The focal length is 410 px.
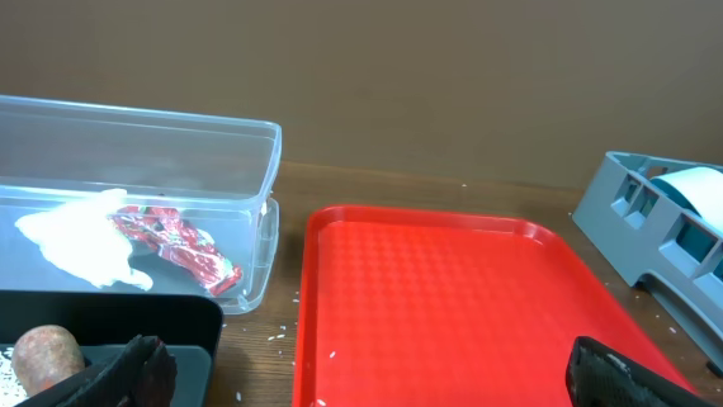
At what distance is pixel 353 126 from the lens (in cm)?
59.6

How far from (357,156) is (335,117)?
0.223 ft

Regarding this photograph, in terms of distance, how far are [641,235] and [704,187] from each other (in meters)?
0.074

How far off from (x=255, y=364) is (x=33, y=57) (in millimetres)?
507

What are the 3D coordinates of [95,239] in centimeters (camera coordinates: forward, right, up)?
(35.5, -22.8, -3.1)

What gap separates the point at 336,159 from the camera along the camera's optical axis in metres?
0.620

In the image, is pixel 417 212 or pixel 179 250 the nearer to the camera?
pixel 179 250

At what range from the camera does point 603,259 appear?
19.07 inches

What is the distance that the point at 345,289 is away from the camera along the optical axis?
372 millimetres

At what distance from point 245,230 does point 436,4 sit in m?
0.395

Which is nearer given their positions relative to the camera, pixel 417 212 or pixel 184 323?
pixel 184 323

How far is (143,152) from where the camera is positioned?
0.438 metres

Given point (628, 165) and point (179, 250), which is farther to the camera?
point (628, 165)

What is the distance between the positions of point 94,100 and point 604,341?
25.99 inches

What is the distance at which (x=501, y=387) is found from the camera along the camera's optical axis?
11.73 inches

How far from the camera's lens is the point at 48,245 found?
0.344 m

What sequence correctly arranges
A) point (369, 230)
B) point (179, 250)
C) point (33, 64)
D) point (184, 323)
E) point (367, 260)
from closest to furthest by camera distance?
1. point (184, 323)
2. point (179, 250)
3. point (367, 260)
4. point (369, 230)
5. point (33, 64)

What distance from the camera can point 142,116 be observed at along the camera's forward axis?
41.7 centimetres

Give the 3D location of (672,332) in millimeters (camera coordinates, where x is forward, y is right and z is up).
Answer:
(382, 299, -124)

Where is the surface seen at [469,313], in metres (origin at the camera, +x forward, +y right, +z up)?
(0.365, 0.098, -0.099)

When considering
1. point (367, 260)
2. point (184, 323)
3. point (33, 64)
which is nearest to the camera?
point (184, 323)

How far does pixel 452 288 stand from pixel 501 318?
53mm

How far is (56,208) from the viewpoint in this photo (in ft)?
1.052
